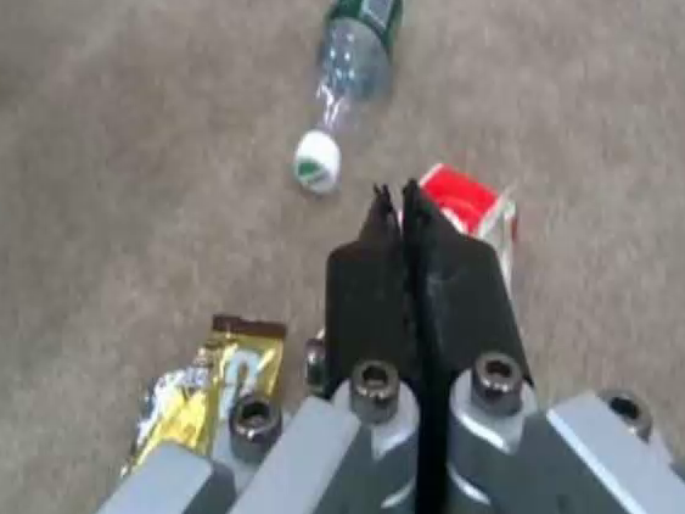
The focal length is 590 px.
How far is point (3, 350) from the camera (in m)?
0.358
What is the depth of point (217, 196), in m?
0.428
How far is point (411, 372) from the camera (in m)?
0.099
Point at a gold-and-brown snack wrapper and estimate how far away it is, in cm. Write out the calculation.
Location: (251, 345)
Edge pixels: (218, 367), (280, 367)
Size in the image = 280 - 218 = 62 px
Actual size ≈ 3.8 cm
Distance = focal length · actual size / size in the image = 590 · 3.8 / 62 = 36.2 cm
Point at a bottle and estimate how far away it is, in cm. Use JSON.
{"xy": [364, 16], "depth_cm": 45.2}
